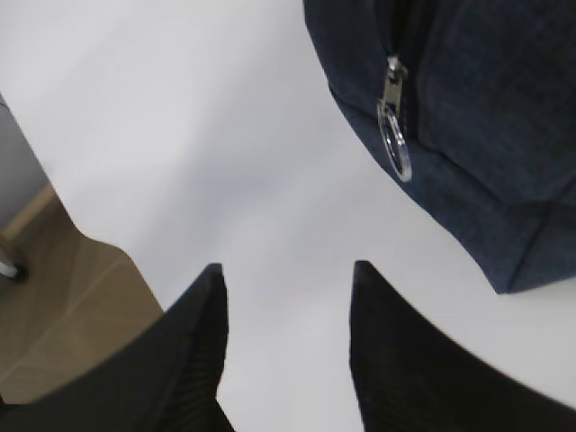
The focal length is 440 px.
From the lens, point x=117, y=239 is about 33.5 cm away.
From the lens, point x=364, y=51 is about 14.6 cm away.
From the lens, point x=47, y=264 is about 130.1 cm away.
